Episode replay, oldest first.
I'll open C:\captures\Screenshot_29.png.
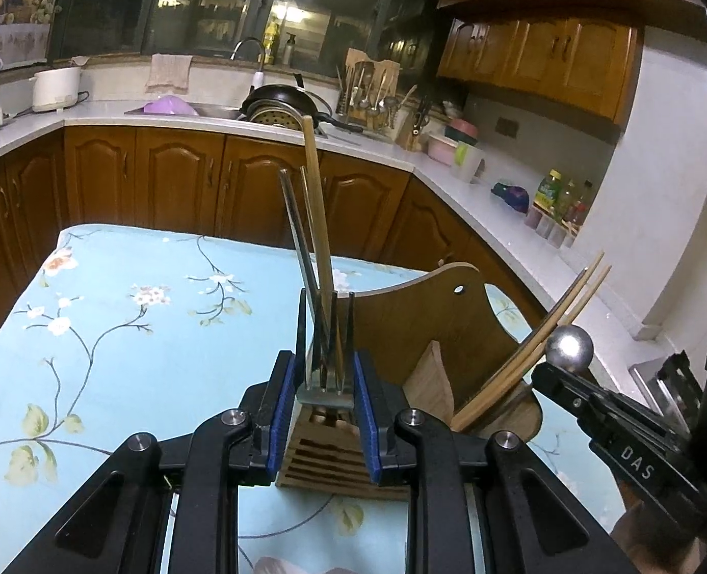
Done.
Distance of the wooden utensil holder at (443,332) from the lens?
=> 18.8 centimetres.
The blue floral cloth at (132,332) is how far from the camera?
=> 25.5 centimetres.
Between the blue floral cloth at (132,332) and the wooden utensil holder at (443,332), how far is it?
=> 28.3 centimetres.
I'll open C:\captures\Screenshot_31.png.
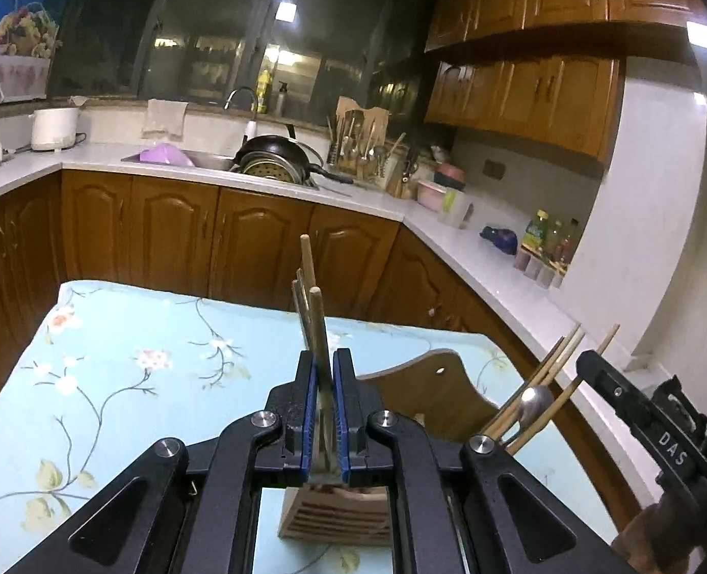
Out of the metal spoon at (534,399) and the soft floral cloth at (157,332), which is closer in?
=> The metal spoon.
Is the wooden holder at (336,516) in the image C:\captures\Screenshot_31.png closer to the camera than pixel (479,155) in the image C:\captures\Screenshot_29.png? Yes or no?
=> Yes.
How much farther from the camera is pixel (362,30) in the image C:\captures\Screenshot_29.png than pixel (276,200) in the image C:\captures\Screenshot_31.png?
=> 21.5 centimetres.
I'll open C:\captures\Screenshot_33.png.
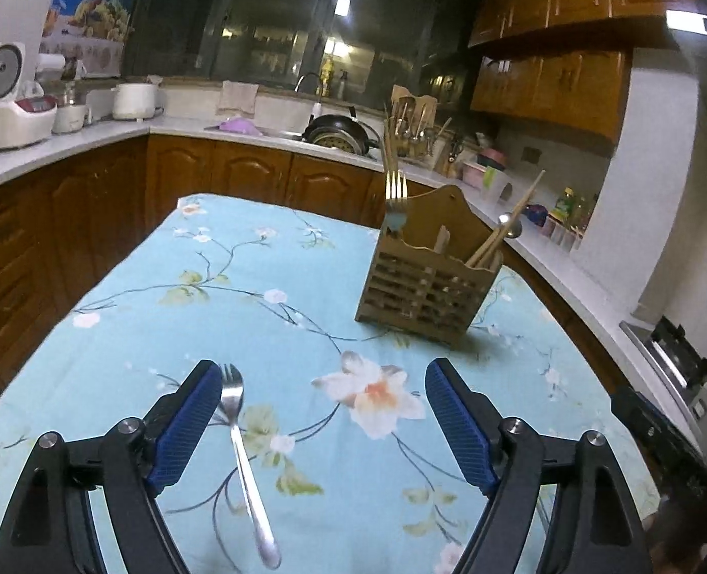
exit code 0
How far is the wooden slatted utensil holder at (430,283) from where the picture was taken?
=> 35.2 centimetres.
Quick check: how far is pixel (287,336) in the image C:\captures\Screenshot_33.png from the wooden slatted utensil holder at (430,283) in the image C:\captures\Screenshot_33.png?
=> 17.0 centimetres.
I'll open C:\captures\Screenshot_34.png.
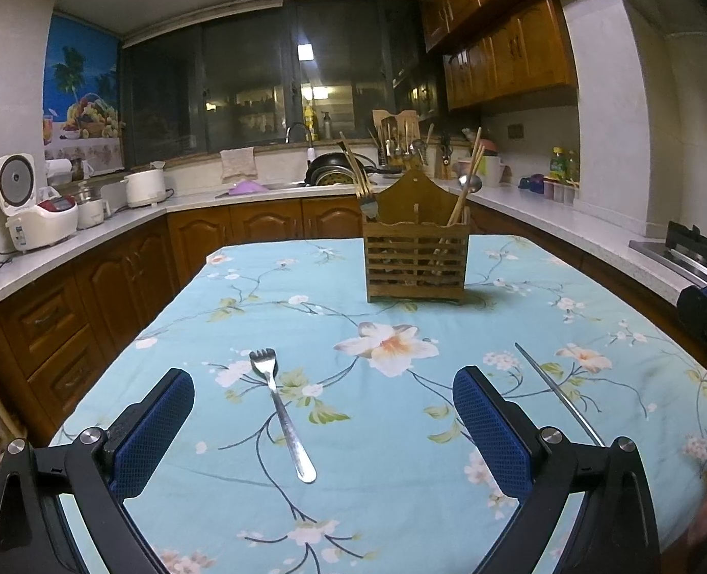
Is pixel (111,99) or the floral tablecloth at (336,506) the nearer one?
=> The floral tablecloth at (336,506).
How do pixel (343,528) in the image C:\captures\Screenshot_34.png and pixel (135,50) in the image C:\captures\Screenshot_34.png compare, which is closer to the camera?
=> Pixel (343,528) in the image C:\captures\Screenshot_34.png.
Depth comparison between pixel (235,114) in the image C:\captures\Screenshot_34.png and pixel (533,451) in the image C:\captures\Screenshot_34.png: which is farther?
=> Pixel (235,114) in the image C:\captures\Screenshot_34.png.
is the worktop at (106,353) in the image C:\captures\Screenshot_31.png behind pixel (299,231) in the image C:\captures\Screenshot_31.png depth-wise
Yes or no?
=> No.
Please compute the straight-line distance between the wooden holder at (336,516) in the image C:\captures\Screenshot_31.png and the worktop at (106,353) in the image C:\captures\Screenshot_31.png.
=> 31.6 centimetres.
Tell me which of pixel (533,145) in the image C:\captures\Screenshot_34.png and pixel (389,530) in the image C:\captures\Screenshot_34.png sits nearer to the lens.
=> Pixel (389,530) in the image C:\captures\Screenshot_34.png.
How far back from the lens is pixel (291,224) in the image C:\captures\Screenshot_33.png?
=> 57.9 centimetres.
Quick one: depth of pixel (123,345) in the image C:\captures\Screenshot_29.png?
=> 24.0 centimetres.
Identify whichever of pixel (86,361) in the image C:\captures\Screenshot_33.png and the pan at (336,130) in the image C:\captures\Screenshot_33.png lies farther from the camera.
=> The pan at (336,130) in the image C:\captures\Screenshot_33.png.
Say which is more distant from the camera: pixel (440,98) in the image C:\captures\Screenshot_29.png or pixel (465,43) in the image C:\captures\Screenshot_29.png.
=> Pixel (440,98) in the image C:\captures\Screenshot_29.png.
